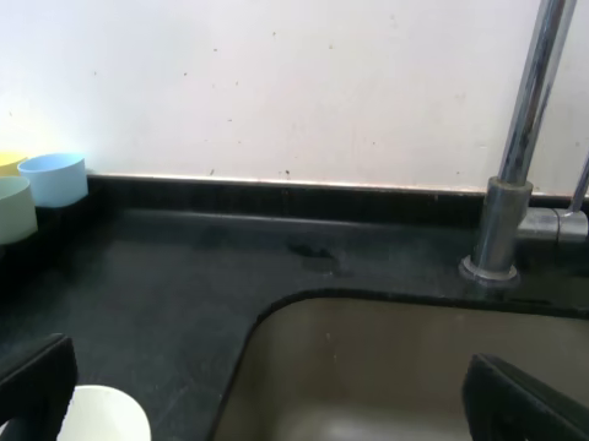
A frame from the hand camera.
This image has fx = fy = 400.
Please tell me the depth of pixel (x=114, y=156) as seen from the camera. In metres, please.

0.538 metres.

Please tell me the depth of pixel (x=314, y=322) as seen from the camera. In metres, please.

0.355 metres.

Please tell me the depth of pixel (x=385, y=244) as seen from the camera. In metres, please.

0.471 metres.

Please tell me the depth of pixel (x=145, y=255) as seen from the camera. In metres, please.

0.454 metres.

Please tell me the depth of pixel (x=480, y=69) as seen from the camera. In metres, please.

0.437 metres.

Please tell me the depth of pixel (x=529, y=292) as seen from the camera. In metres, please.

0.393 metres.

